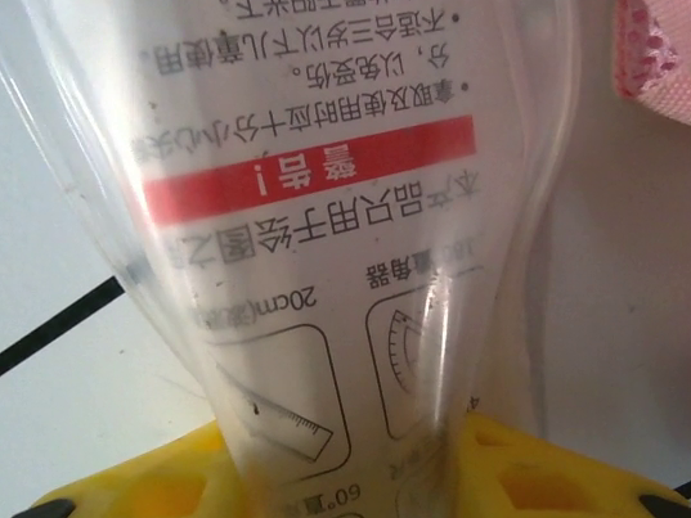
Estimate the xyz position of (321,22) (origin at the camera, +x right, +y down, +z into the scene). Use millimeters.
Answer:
(-3, -29, 62)

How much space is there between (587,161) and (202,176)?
66mm

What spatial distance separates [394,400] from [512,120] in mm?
46

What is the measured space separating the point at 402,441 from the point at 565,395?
42 millimetres

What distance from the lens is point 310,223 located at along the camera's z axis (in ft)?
0.214

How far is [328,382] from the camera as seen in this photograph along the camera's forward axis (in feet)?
0.229

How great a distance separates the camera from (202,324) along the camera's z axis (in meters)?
0.066

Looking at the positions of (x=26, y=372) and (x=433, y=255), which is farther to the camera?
(x=26, y=372)

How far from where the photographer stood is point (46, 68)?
0.279 ft

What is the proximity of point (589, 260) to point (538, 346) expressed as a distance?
0.74 inches

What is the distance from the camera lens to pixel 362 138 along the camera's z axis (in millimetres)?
65

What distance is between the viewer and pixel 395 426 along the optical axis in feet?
0.246

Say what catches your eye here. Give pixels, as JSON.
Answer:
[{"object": "clear packet", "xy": [314, 202]}]

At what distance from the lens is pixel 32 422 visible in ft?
0.343

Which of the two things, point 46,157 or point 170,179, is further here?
point 46,157

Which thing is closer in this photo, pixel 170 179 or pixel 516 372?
pixel 170 179

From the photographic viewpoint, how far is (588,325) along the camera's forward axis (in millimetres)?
96

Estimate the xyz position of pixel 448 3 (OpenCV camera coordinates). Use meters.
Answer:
(0.014, -0.034, 0.068)
